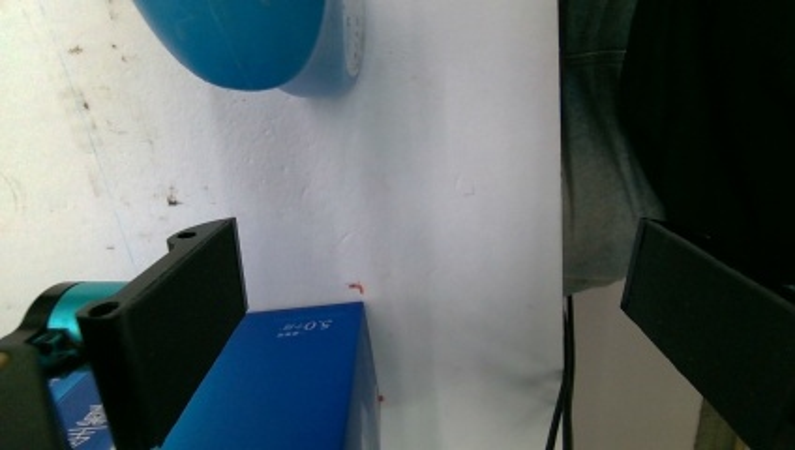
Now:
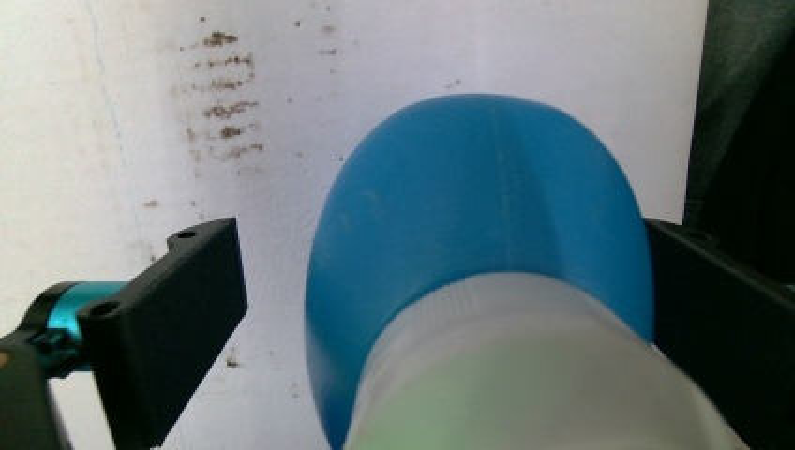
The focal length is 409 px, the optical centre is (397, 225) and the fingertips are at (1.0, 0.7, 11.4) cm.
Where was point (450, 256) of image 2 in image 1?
out of view
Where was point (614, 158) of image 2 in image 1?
out of view
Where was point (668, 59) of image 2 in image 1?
out of view
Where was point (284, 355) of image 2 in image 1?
[217, 189]
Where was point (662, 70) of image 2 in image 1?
out of view
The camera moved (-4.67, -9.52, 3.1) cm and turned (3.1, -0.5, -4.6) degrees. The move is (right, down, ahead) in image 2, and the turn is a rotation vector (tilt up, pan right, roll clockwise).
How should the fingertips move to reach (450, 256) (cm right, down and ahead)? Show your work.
In image 1: out of view, so can't triangulate
Depth ≈ 8.1 cm
Right of the camera = (x - centre x) · depth / focal length = (450 - 397) · 8.1 / 409 = 1.0 cm
Down from the camera = (y - centre y) · depth / focal length = (256 - 225) · 8.1 / 409 = 0.6 cm
Offset = (right, down, depth) - fingertips = (1.0, 0.6, 8.1) - (1.0, 0.7, 11.4) = (0.0, -0.1, -3.3) cm
Between the fingers? maybe
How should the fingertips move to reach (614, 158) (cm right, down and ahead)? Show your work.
In image 1: out of view, so can't triangulate
Depth ≈ 20.5 cm
Right of the camera = (x - centre x) · depth / focal length = (614 - 397) · 20.5 / 409 = 10.9 cm
Down from the camera = (y - centre y) · depth / focal length = (158 - 225) · 20.5 / 409 = -3.4 cm
Offset = (right, down, depth) - fingertips = (10.9, -3.4, 20.5) - (1.0, 0.7, 11.4) = (9.9, -4.1, 9.1) cm
Between the fingers? no
